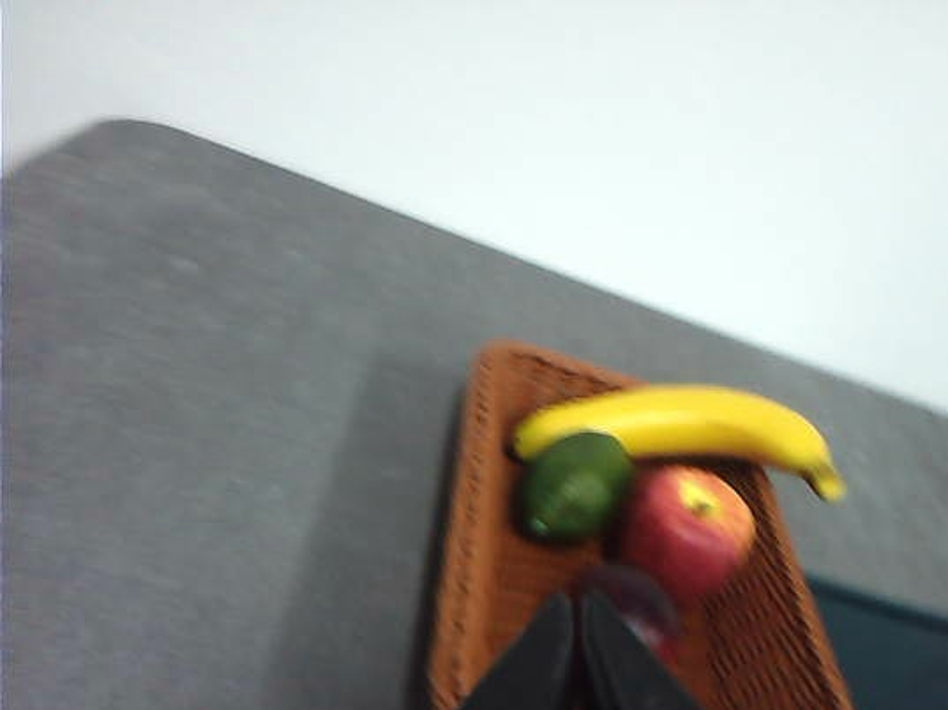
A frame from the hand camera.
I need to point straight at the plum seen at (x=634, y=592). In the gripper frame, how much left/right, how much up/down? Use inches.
1 inch right, then 5 inches down
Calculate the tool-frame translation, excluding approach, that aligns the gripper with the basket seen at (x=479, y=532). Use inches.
2 inches left, then 4 inches down
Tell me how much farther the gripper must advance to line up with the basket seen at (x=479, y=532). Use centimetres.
22 centimetres
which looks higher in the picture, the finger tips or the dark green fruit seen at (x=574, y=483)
the dark green fruit seen at (x=574, y=483)
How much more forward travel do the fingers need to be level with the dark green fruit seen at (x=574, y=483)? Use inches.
11 inches
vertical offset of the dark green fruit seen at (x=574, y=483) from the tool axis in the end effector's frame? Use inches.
4 inches down
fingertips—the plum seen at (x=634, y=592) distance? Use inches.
10 inches
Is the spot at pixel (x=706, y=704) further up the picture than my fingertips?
no
